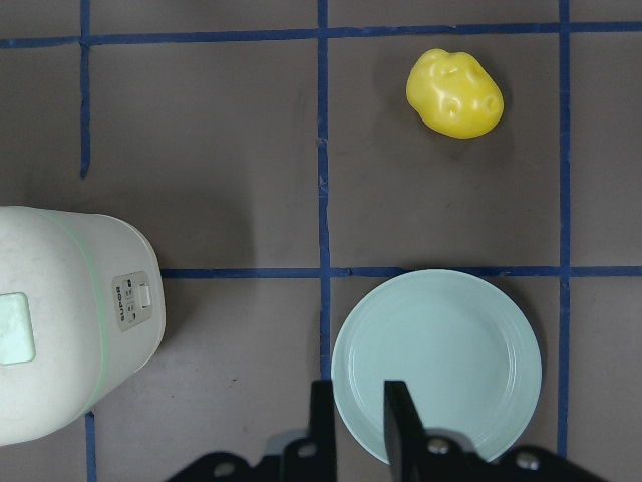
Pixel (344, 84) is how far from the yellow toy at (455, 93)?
~11.3 centimetres.
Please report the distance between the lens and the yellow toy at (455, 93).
~41.9 centimetres.
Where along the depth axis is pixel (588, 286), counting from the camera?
~46.5 centimetres.
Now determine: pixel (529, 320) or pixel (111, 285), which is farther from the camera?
Pixel (529, 320).
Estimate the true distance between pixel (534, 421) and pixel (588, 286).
~14.7 centimetres.
